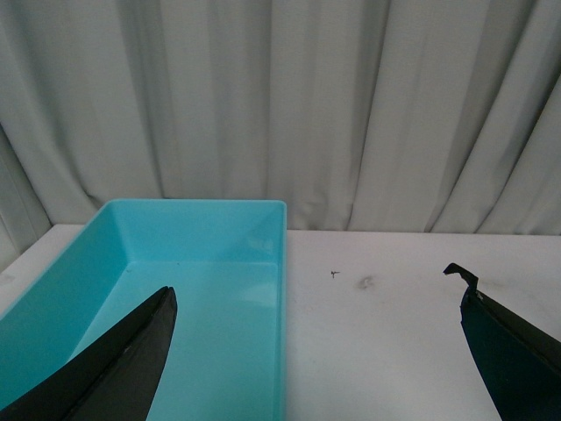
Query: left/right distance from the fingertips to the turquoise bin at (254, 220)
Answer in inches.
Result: 1.7 inches to the left
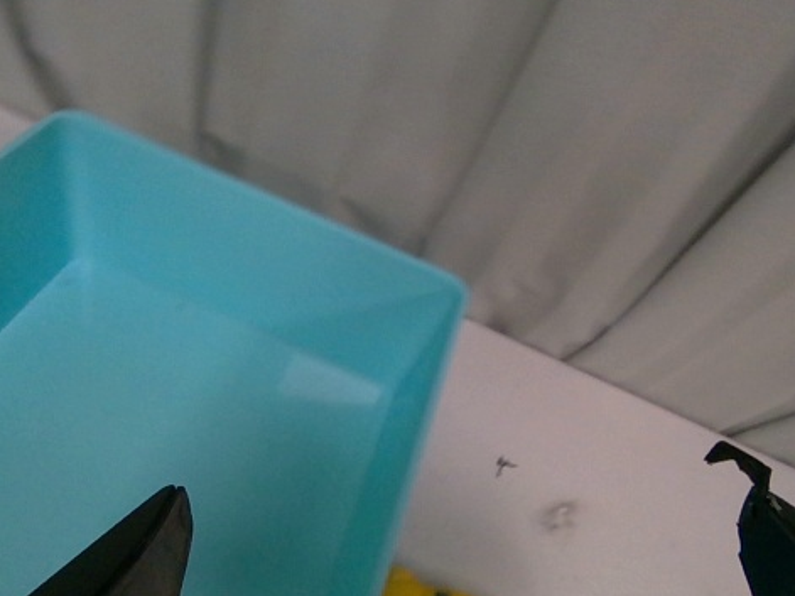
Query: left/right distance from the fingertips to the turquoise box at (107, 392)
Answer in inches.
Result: 6.6 inches to the left
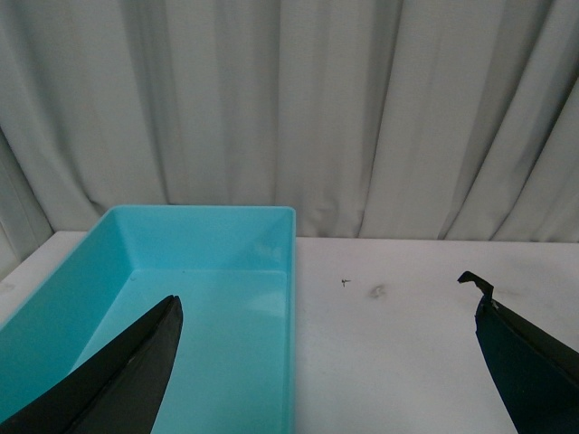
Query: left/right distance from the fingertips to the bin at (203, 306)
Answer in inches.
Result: 4.6 inches to the left
